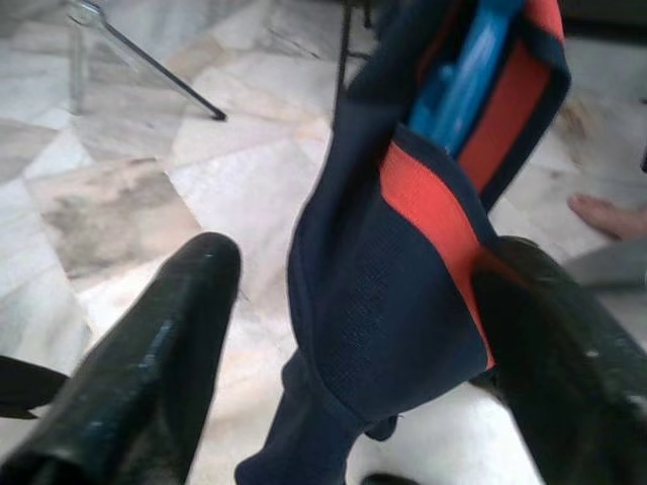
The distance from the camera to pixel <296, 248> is 0.126 m.
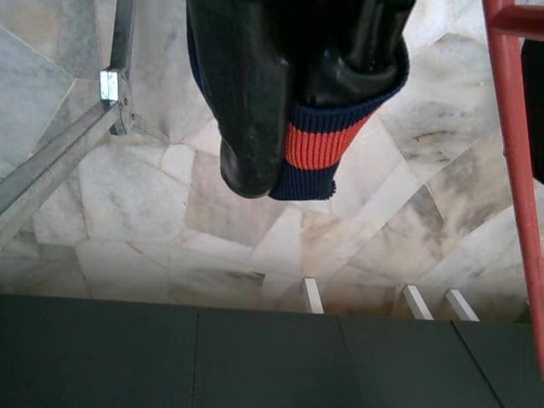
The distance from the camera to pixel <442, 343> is 0.941 m.
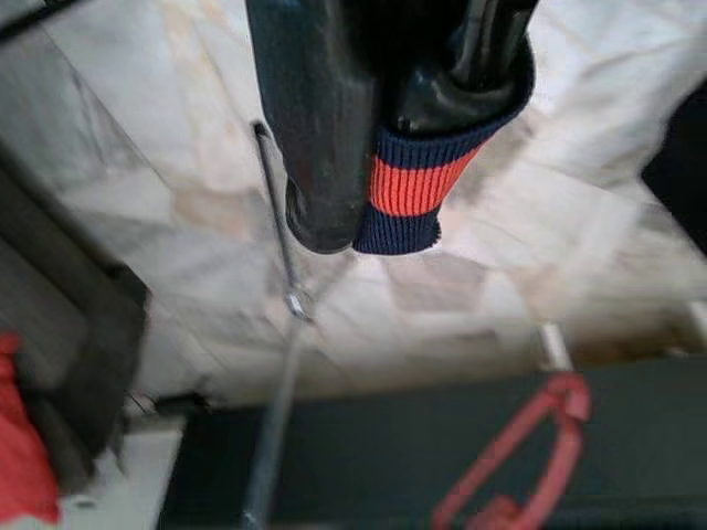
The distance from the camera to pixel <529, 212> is 1.016 m.
